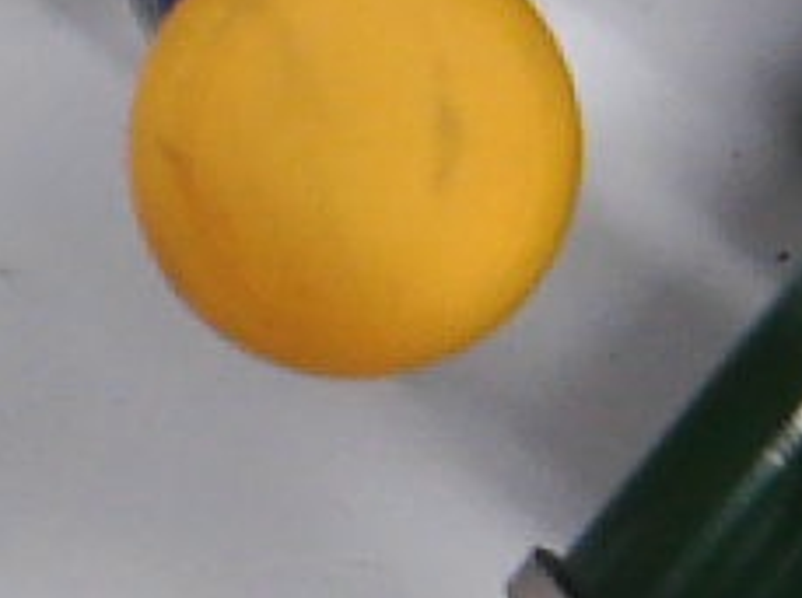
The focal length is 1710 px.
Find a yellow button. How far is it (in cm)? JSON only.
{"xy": [358, 110], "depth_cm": 14.0}
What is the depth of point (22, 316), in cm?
21.3
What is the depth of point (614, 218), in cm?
22.2
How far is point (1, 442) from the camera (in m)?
0.215
